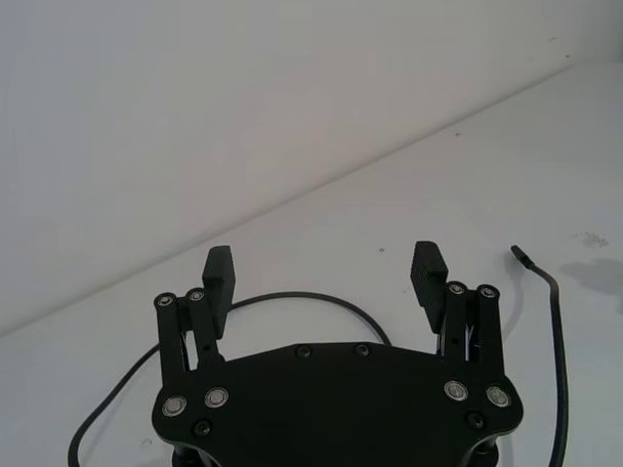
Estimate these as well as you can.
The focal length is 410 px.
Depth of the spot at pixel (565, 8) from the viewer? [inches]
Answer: About 26.0 inches
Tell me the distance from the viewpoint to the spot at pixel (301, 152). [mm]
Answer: About 527 millimeters
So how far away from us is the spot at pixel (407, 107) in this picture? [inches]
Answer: About 22.9 inches
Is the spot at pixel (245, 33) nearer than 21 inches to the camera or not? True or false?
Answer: True
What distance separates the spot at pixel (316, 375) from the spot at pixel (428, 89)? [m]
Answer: About 0.569 meters
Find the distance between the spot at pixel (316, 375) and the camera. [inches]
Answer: About 4.1 inches
